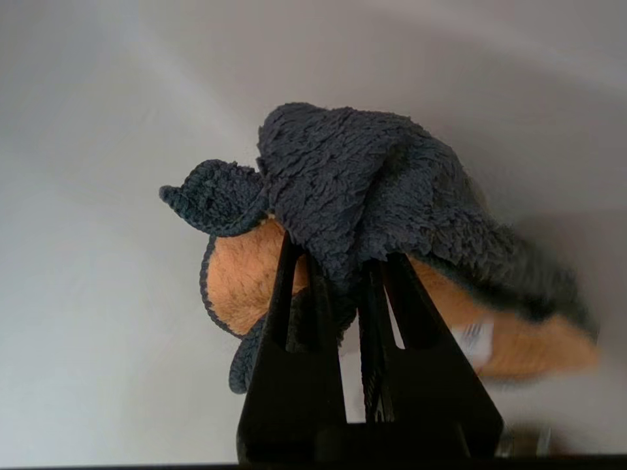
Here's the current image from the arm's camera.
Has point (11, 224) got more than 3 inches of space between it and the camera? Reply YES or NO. YES
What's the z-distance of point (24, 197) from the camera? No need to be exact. around 19 centimetres
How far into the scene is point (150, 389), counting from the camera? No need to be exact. around 21 centimetres
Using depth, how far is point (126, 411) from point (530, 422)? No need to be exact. around 20 centimetres
